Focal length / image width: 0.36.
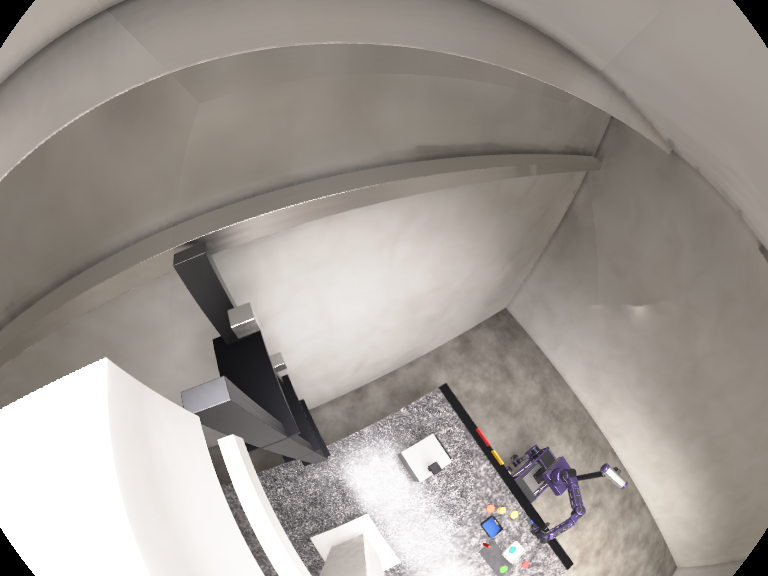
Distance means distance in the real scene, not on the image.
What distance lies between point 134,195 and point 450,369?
3.236 m

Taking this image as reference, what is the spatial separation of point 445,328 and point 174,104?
286.6 cm

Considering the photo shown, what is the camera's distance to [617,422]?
7.488 feet

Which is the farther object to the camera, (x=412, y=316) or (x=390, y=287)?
(x=412, y=316)

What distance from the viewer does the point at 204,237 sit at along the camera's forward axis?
2.184 feet

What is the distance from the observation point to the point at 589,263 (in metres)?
2.335

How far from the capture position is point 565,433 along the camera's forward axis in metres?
2.562

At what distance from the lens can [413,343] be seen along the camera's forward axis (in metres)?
2.681

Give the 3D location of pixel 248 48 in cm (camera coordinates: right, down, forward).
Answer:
(-8.1, -14.3, 10.3)

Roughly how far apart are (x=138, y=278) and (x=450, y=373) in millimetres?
3088

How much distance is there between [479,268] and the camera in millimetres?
2185

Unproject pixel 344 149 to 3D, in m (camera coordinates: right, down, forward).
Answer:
(-0.137, -0.479, 0.855)

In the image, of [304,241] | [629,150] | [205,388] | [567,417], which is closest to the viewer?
[205,388]

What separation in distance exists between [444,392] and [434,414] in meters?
0.206

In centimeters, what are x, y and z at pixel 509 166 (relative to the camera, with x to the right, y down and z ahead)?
(61.4, -59.4, 114.6)

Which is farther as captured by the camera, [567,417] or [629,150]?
[567,417]

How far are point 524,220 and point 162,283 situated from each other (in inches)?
94.07

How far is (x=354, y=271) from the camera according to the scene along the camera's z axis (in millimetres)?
1381

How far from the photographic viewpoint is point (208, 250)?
63.7 centimetres

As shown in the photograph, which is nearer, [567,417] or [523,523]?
[523,523]

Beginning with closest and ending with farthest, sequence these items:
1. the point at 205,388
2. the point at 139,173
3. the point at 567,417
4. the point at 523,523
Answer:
1. the point at 205,388
2. the point at 139,173
3. the point at 523,523
4. the point at 567,417

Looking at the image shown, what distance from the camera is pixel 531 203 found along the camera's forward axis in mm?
1846

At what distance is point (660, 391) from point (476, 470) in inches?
91.20
